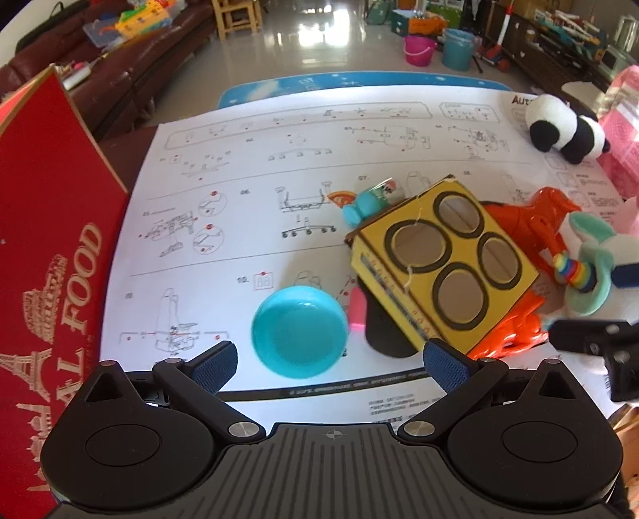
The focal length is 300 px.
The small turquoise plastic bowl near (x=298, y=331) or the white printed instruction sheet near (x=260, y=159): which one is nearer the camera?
the small turquoise plastic bowl

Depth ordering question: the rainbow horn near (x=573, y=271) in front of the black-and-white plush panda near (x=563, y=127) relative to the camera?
yes

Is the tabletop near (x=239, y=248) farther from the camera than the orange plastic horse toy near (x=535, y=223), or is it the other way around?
the tabletop

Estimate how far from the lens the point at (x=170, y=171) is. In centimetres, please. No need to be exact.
35 cm

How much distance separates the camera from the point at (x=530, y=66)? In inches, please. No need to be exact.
49 in

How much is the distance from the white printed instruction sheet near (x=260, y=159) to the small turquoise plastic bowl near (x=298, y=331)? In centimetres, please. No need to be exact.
22 cm

